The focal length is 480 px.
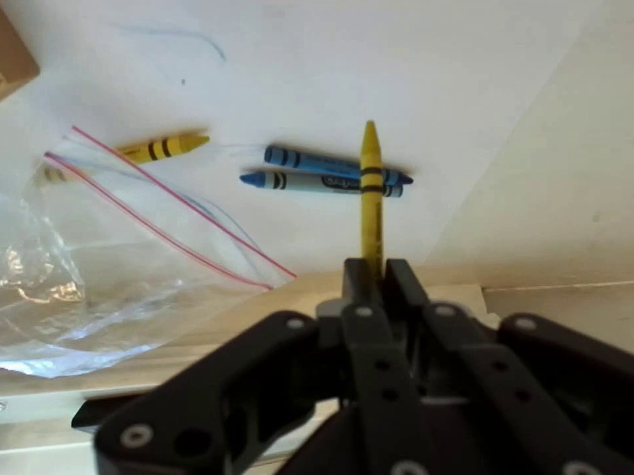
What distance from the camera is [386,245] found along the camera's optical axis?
1.112ft

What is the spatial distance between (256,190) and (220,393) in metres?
0.18

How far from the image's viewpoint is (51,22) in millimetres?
158

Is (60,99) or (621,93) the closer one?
(60,99)

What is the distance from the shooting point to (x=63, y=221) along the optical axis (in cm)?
26.0

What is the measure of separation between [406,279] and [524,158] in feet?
0.52

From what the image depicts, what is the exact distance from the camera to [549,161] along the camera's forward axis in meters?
0.28

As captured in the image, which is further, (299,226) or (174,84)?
(299,226)

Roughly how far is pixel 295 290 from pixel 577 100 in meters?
0.22

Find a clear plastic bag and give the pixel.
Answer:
(59, 277)

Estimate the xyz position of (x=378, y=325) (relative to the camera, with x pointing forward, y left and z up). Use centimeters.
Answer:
(12.2, -1.5, -2.2)

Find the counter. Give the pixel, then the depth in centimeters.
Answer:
(593, 145), 26.9 centimeters

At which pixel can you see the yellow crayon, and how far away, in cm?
(372, 211), 16.4 cm

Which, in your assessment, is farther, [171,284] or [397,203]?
[171,284]

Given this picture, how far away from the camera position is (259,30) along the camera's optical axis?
0.569 feet

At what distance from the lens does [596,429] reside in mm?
106

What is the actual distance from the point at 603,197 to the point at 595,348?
0.810 ft

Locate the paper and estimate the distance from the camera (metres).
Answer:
[467, 79], 0.212 metres

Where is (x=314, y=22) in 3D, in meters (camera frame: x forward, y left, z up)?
(0.174, 0.001, 0.077)

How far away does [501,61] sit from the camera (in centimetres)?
20.5

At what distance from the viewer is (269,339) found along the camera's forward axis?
11.3 centimetres
